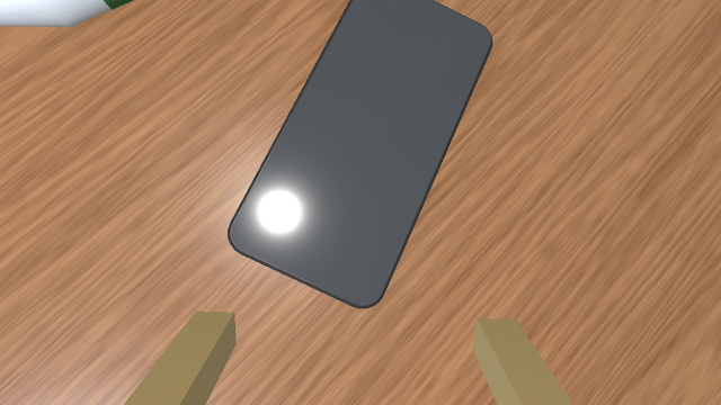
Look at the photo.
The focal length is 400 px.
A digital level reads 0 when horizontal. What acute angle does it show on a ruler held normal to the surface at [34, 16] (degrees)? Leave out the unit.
4
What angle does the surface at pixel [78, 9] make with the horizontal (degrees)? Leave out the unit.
82
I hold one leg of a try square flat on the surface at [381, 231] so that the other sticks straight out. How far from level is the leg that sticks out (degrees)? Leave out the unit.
90
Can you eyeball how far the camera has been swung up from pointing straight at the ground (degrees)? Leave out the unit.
11
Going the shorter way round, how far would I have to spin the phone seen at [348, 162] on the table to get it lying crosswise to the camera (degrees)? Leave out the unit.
65
